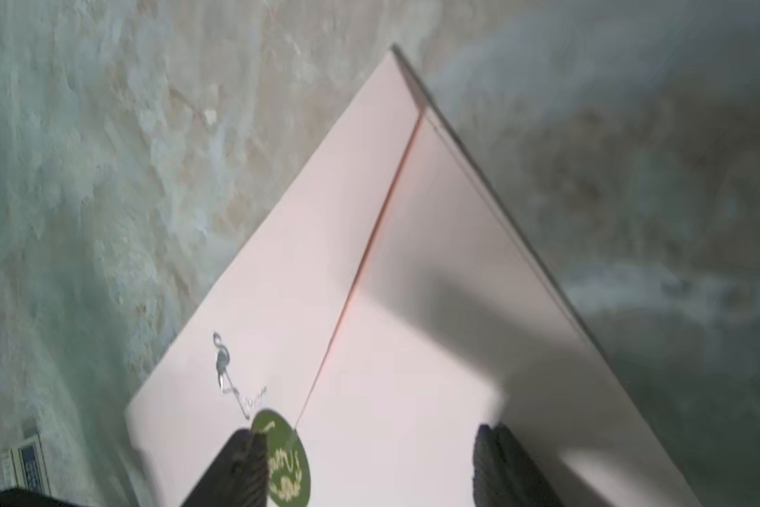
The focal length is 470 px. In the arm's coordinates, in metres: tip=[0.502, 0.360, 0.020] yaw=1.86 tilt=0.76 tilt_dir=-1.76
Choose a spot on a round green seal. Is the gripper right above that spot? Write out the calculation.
Round green seal: at (290, 473)
Where the gripper would land: (422, 404)
Gap right in the picture ≈ -0.049 m
Gap up in the picture ≈ -0.042 m
Picture right, in the arm's axes = (cos(yaw), sin(yaw)) = (cos(1.86), sin(1.86)) = (-0.285, 0.958)
Picture up, in the arm's axes = (-sin(yaw), cos(yaw)) = (-0.958, -0.285)
Move = gap right × picture right + gap up × picture up = -0.049 × (-0.285, 0.958) + (-0.042) × (-0.958, -0.285) = (0.054, -0.035) m
New position = tip + move = (0.502, 0.360) + (0.054, -0.035) = (0.556, 0.325) m
Length of the move = √(0.054² + (-0.035)²) = 0.064 m
Lined up (within 0.02 m)? 0.064 ≥ 0.02, so no
